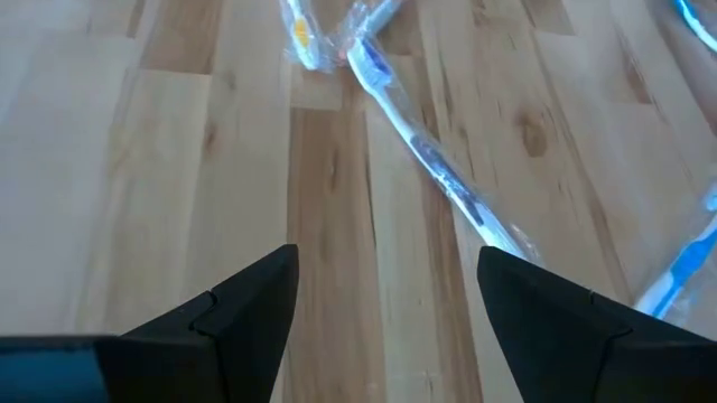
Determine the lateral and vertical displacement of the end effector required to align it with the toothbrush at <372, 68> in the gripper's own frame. 0.2 in to the left, 2.3 in up
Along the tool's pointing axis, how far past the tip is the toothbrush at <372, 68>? 4.7 in
